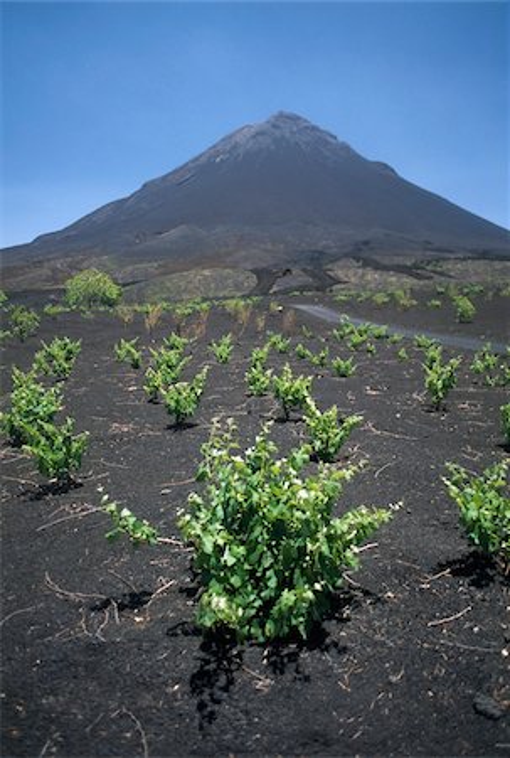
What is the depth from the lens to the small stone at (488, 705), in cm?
272.5
